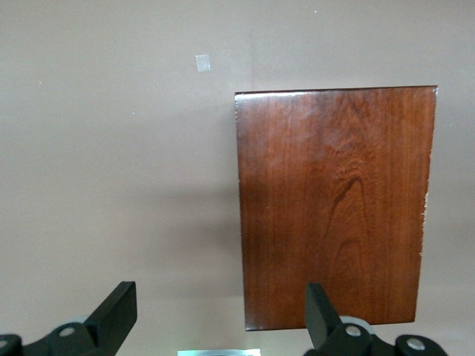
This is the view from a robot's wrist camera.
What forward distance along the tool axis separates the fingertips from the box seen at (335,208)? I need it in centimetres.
22.6 cm

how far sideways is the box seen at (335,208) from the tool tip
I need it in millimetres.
Right by 139 mm

